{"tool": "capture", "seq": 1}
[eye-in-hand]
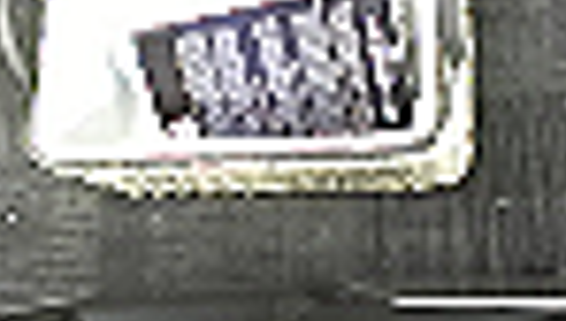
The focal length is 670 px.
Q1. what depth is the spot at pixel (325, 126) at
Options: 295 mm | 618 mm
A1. 618 mm

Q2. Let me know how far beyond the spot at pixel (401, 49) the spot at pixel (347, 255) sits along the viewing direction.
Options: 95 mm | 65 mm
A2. 95 mm

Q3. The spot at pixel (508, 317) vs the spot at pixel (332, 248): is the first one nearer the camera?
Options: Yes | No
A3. Yes

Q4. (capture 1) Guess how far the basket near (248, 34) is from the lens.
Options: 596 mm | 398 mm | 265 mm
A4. 596 mm

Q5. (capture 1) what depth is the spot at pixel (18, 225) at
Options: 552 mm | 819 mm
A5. 819 mm

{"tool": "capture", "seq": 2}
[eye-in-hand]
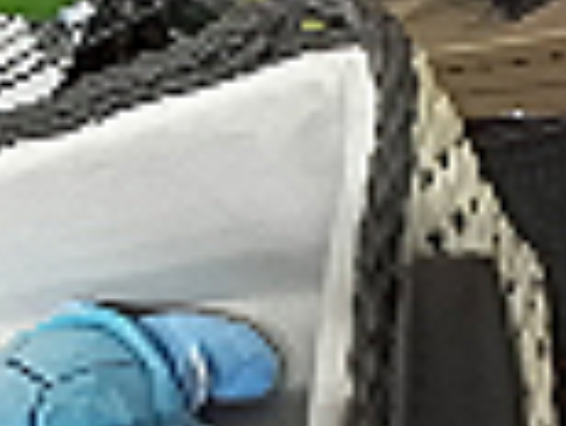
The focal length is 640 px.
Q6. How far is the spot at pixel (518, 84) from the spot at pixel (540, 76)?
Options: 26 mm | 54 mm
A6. 26 mm

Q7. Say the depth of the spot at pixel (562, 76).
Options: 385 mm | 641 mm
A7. 641 mm

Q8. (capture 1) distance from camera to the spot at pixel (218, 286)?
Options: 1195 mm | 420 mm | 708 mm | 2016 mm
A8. 708 mm

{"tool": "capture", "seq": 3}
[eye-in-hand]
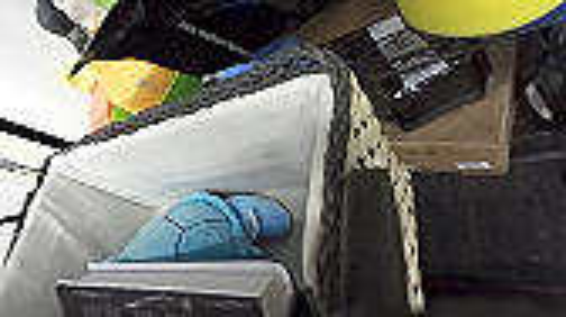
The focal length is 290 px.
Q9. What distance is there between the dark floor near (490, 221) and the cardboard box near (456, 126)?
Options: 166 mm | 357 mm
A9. 357 mm

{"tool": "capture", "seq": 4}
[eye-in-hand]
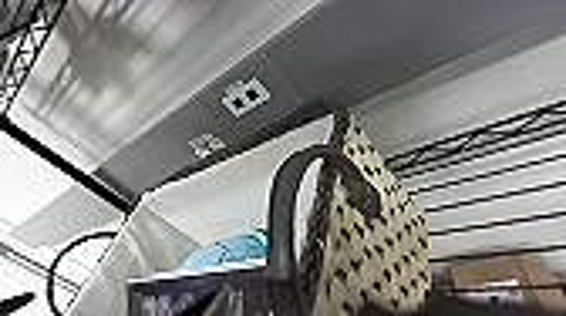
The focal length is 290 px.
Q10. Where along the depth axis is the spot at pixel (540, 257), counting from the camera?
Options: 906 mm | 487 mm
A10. 487 mm

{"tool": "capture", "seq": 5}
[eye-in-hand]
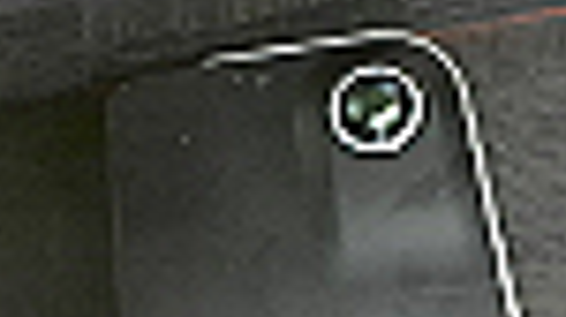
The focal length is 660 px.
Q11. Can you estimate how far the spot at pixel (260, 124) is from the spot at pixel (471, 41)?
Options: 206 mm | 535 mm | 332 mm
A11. 332 mm

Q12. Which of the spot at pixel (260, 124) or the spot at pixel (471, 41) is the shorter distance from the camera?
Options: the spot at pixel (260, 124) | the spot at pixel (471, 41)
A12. the spot at pixel (260, 124)

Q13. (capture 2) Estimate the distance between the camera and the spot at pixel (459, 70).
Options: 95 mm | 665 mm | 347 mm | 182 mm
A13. 665 mm

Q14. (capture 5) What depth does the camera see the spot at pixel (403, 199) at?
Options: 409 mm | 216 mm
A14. 409 mm

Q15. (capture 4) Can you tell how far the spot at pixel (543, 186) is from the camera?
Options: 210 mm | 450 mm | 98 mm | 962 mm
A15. 450 mm

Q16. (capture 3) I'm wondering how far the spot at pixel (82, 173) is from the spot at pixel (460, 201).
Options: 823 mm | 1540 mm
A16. 823 mm

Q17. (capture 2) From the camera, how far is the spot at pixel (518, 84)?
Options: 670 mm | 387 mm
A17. 670 mm

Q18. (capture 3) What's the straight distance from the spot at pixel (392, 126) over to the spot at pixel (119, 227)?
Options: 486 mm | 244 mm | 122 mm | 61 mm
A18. 486 mm

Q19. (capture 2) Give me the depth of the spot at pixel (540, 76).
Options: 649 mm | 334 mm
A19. 649 mm

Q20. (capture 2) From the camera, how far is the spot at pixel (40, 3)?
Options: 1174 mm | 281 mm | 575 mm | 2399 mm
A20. 575 mm

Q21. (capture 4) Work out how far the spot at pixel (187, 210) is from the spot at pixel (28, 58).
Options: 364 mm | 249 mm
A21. 364 mm

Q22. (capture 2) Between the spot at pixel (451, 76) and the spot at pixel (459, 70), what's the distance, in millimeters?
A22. 13 mm

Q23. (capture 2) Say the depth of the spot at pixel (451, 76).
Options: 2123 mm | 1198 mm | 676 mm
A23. 676 mm

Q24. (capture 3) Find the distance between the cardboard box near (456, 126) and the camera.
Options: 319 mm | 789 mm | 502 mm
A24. 502 mm

